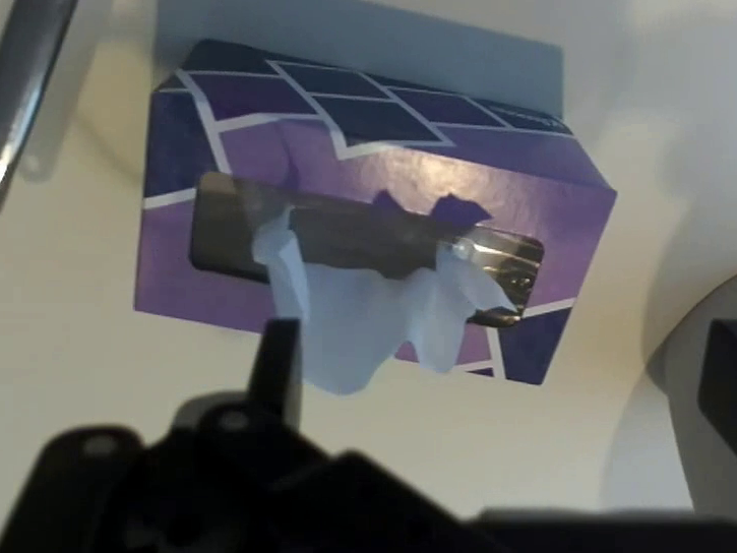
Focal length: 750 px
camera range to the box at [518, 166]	362 millimetres
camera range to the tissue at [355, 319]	336 millimetres
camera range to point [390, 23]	440 millimetres
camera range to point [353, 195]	364 millimetres
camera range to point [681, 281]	527 millimetres
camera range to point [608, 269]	523 millimetres
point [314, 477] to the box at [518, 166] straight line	291 millimetres
